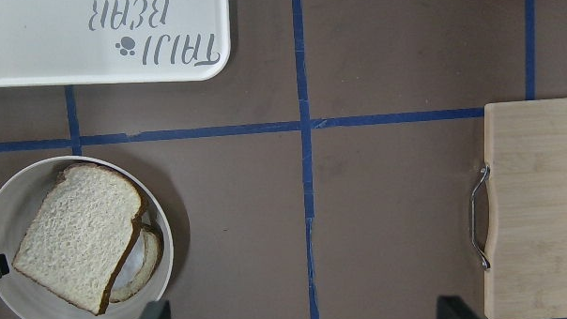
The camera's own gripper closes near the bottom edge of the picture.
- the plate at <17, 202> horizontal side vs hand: left
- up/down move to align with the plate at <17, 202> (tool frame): down by 30 mm
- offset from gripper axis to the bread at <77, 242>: left by 204 mm, then down by 64 mm
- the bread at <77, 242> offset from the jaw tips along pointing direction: 270 mm
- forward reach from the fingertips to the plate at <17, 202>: 299 mm
